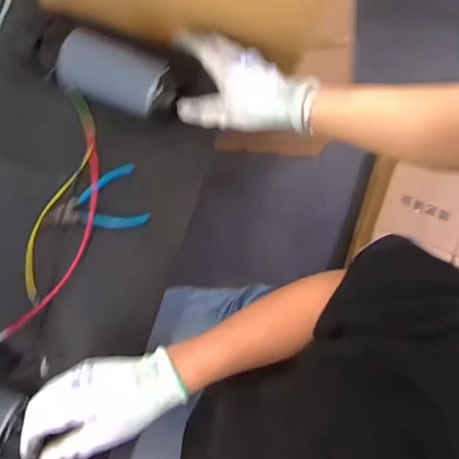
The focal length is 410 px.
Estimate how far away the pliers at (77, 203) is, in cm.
54.4
